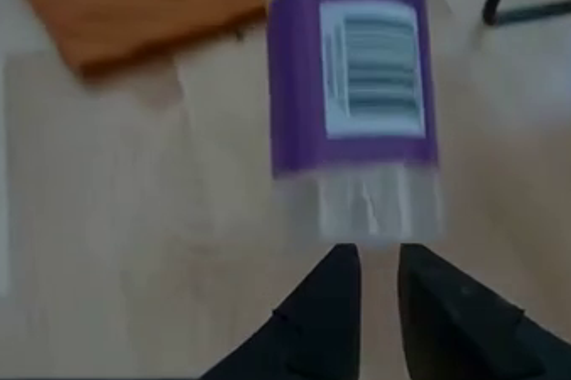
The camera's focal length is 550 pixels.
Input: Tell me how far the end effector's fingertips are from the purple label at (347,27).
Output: 0.06 meters
